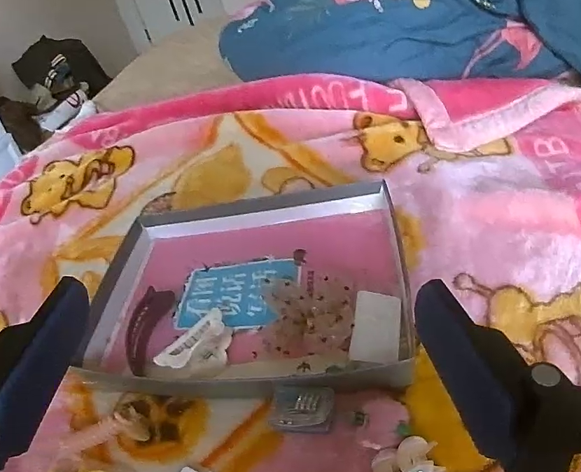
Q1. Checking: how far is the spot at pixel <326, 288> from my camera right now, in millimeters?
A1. 370 millimeters, roughly.

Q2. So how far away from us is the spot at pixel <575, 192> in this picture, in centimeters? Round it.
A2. Approximately 37 centimeters.

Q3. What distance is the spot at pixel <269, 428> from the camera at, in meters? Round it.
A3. I'd estimate 0.31 meters.

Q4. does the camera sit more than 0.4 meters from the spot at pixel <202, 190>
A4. yes

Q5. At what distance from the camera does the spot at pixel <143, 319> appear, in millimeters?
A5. Around 394 millimeters.

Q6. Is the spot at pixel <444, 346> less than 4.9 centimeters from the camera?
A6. no

